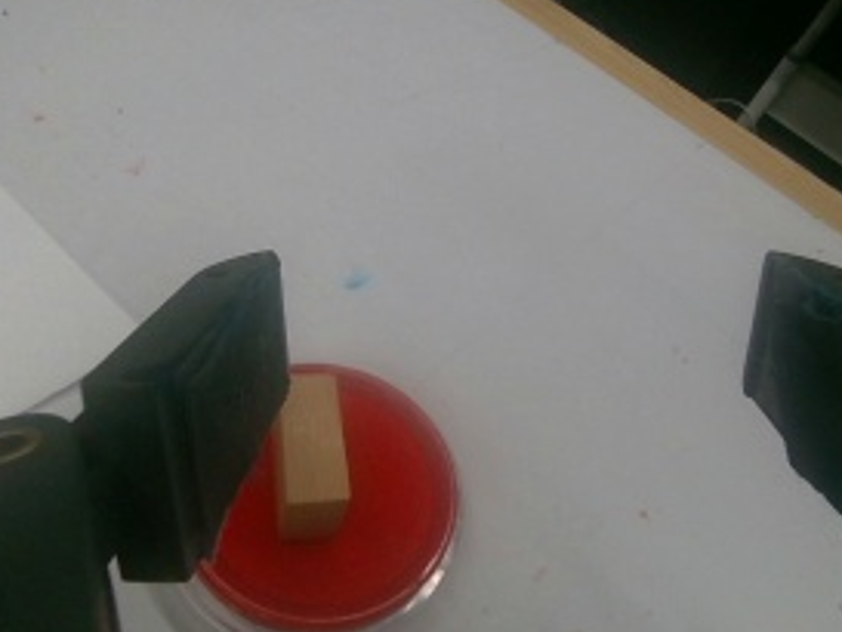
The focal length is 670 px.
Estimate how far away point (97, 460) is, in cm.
6.6
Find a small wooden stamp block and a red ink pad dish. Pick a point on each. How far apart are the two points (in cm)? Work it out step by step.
Small wooden stamp block: pixel (313, 457), depth ≈ 16.0 cm
Red ink pad dish: pixel (390, 519), depth ≈ 18.0 cm
Offset in the image plane ≈ 2.7 cm
Depth offset = 18.0 - 16.0 = 2.0 cm
Distance = √(offset in the image plane² + depth offset²) = √(2.7² + 2.0²) = 3.4 cm
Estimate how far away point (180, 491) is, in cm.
6.8
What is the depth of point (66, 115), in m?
0.262
